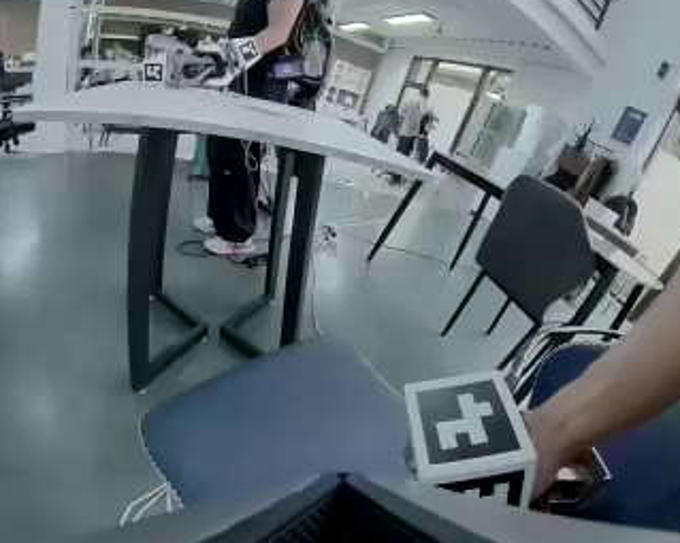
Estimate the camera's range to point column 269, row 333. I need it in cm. 118.9
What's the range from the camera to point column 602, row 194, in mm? 3023
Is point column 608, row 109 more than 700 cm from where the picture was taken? No.
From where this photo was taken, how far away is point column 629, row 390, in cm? 15.6
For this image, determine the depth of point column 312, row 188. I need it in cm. 72.8
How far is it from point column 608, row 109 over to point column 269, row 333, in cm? 459.6
